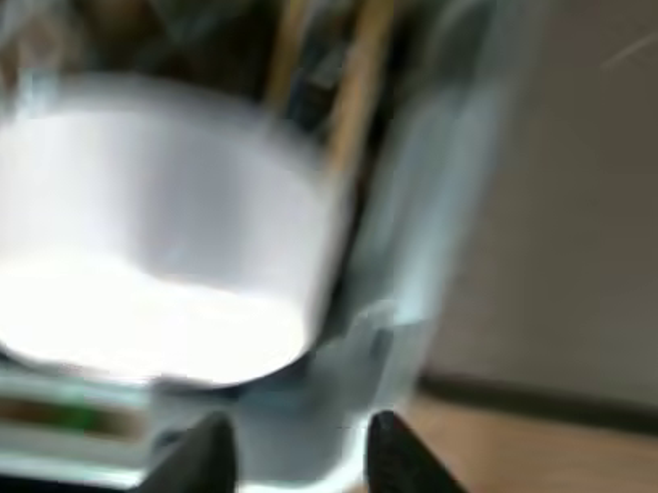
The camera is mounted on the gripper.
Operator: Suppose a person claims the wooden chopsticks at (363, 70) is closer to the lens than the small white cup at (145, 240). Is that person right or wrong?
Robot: wrong
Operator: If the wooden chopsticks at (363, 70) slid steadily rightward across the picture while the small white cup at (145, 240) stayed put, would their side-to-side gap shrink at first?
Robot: no
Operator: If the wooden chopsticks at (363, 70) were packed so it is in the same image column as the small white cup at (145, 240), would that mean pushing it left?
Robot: yes
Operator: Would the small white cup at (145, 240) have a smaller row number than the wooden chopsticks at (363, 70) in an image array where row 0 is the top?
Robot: no
